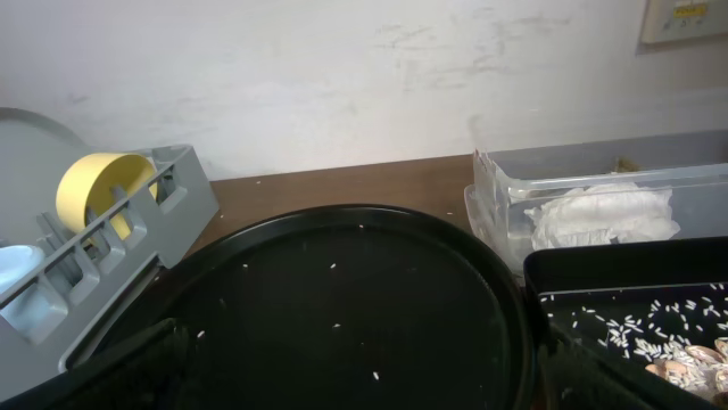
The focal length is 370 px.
Please report the distance between the lens and pixel x=281, y=21. Use a full sentence.
From where the picture was taken, pixel x=281, y=21 is about 53.1 centimetres away.
i need the depth for pixel x=575, y=63
Use a full sentence.
Relative to the camera, pixel x=575, y=63 sits at a depth of 52.5 centimetres.
In three-dimensional space, how far apart are pixel x=532, y=349 and pixel x=189, y=41? Use a full sentence.
The segment joining pixel x=532, y=349 and pixel x=189, y=41 has a length of 59.4 centimetres.
How far is pixel x=230, y=363 from where the picture was taken? Use a full sentence.
From where the picture was taken, pixel x=230, y=363 is about 30.2 centimetres away.
Depth reading at pixel x=189, y=41? Tell me briefly.
By my estimate, pixel x=189, y=41 is 55.4 centimetres from the camera.
How long would a straight line from pixel x=281, y=21 to pixel x=671, y=345 be? Use a full sentence.
The actual distance between pixel x=281, y=21 and pixel x=671, y=345 is close to 56.4 centimetres.
Is pixel x=671, y=345 more in the foreground than pixel x=281, y=172? Reply YES or NO.
YES
What distance is pixel x=532, y=349 from the camera at? Tell me briefly.
Pixel x=532, y=349 appears at a camera distance of 26.6 centimetres.
